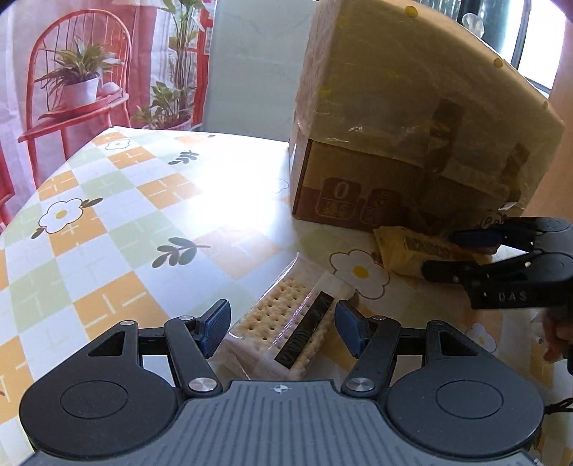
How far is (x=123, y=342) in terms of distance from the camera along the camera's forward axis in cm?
7.8

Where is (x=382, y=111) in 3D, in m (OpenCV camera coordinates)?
(0.067, -0.088, 0.157)

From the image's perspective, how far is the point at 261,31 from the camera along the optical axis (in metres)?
0.997

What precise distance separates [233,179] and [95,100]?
2.205 ft

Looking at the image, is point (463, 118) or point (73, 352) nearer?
point (73, 352)

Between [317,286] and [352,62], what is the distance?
0.142m

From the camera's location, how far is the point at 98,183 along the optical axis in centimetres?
21.5

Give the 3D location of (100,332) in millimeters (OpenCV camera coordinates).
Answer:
(-103, 51, 117)

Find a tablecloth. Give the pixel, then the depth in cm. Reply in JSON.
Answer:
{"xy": [136, 229], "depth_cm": 18.1}

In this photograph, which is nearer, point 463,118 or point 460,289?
point 463,118

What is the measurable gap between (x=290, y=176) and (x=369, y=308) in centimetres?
16.6

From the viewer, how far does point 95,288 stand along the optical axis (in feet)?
0.446

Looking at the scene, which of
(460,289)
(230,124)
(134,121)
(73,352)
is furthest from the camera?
(230,124)

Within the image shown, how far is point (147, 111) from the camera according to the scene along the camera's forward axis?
0.780 meters

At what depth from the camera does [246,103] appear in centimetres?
124.9

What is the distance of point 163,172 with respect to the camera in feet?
0.813

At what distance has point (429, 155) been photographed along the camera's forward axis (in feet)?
0.569

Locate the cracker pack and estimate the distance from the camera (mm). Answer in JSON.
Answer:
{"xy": [287, 326], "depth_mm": 122}

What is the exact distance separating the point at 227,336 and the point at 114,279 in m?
0.091

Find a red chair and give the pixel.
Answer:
(72, 90)

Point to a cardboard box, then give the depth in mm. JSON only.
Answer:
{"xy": [412, 143], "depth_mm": 170}
